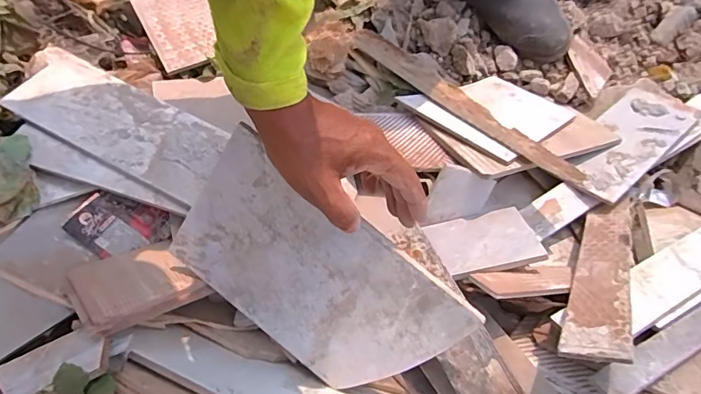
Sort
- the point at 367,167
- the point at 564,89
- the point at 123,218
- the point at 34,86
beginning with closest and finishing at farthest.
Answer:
the point at 367,167, the point at 123,218, the point at 34,86, the point at 564,89

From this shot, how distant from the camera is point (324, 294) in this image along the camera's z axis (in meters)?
0.43

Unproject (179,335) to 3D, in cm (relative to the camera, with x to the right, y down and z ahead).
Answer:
(-17.8, 14.5, 48.6)

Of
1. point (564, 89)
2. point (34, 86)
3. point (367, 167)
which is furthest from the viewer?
point (564, 89)

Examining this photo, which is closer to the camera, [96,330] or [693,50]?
[96,330]

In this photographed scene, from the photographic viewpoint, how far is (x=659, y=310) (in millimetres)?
453

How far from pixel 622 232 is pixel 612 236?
0.044ft

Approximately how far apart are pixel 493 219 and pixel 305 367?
277 millimetres

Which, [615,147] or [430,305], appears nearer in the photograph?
[430,305]

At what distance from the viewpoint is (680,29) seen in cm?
77.0

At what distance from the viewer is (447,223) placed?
1.888ft

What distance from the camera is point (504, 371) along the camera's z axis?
0.43 m

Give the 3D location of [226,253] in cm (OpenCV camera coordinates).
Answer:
(-12.0, 5.4, 44.9)

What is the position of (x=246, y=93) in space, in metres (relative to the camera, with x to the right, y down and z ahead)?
(-0.071, -0.071, 0.319)

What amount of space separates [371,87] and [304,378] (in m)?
0.43

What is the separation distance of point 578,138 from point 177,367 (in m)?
0.55

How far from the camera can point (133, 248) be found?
1.720ft

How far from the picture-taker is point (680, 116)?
2.119 ft

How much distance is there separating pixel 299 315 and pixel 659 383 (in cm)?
33.4

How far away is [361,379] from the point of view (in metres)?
0.45

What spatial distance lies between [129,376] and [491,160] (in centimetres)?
43.7

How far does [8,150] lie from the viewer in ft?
1.74

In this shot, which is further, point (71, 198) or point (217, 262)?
point (71, 198)
